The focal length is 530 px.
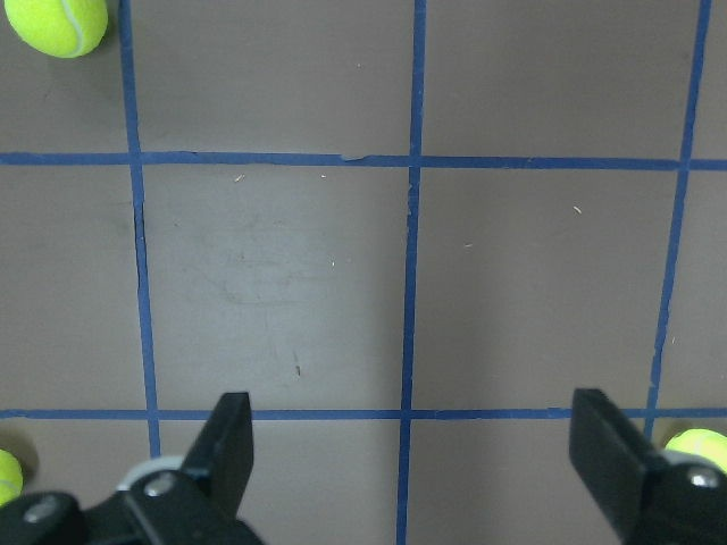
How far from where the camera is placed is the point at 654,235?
481 millimetres

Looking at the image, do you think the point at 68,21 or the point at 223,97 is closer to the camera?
the point at 68,21

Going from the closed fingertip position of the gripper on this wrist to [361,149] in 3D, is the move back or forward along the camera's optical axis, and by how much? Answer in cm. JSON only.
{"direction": "forward", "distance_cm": 29.8}

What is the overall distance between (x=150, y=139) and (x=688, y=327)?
51.7 cm

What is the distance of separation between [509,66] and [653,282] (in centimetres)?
23.7

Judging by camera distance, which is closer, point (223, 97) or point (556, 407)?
point (223, 97)

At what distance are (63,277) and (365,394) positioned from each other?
292 mm

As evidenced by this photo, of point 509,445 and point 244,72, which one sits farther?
point 509,445

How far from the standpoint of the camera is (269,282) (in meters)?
0.48

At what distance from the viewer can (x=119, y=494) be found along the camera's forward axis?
0.10 metres

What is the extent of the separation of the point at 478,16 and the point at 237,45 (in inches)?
7.87

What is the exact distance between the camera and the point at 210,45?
435 mm

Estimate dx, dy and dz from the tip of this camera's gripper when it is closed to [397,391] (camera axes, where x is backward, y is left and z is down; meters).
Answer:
(-0.345, -0.011, 0.076)

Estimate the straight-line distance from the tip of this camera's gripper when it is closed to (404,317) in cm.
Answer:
33.1

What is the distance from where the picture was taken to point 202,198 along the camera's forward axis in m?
0.46

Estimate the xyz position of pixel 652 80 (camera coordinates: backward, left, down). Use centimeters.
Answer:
(-45.3, -23.9, -16.3)

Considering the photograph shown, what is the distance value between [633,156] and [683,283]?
0.13m

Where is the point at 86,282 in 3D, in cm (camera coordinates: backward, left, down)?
(-47.2, 25.5, 1.0)

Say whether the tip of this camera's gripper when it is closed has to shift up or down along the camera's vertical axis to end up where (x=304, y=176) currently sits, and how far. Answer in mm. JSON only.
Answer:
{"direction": "up", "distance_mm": 120}

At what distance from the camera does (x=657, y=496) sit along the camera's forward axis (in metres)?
0.10

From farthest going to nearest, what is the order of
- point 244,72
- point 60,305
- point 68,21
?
1. point 60,305
2. point 244,72
3. point 68,21

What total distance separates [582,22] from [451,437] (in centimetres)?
39.0

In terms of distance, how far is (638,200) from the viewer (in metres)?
0.47

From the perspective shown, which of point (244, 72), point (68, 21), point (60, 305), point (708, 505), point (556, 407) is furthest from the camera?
point (556, 407)

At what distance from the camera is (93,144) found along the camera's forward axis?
0.45m

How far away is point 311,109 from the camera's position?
44.9cm

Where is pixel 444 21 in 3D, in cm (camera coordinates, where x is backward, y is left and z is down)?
(-43.7, -5.9, -20.6)
